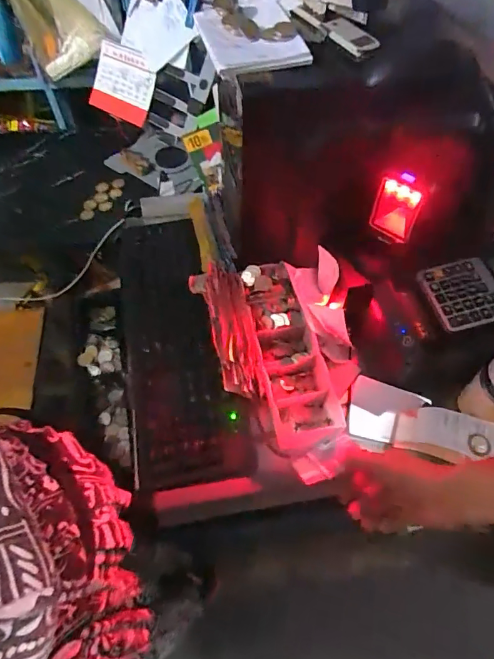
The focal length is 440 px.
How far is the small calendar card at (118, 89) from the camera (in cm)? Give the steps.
Endpoints: (133, 50), (113, 117)
True span ≈ 15.7 cm
Span in the image = √((133 − 113)² + (117 − 50)²) = 70 px
Distance = focal length × true span ÷ span in the image = 440 × 15.7 ÷ 70 = 98.7 cm
